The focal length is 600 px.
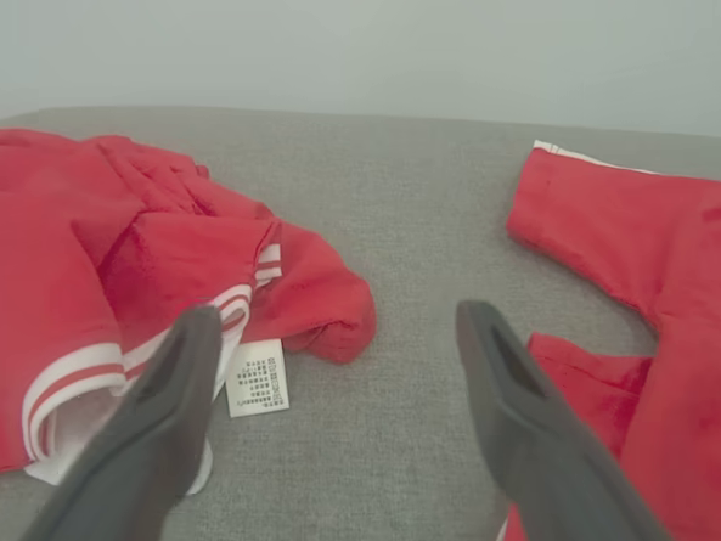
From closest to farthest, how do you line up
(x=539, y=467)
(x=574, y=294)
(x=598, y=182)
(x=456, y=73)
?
(x=539, y=467) < (x=574, y=294) < (x=598, y=182) < (x=456, y=73)

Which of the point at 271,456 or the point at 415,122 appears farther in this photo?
the point at 415,122

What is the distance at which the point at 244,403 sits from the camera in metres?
0.256

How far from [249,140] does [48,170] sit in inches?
6.98

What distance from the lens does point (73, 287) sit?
210 mm

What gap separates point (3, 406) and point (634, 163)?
443mm

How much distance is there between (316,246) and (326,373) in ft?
0.208

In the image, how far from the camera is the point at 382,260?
33.8 cm

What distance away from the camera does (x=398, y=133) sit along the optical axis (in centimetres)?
47.5

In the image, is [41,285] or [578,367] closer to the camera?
[41,285]

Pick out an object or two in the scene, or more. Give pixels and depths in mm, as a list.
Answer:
- white label [255,377]: 259 mm

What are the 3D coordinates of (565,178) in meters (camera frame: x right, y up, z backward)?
(0.134, 0.060, -0.391)

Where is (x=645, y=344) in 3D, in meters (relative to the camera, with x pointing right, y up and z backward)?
(0.145, -0.038, -0.304)

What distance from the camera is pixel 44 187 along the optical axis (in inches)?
10.13

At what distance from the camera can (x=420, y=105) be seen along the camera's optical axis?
709mm

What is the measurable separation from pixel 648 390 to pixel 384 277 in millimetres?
140

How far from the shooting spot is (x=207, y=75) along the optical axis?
26.83 inches

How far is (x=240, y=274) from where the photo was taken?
260mm
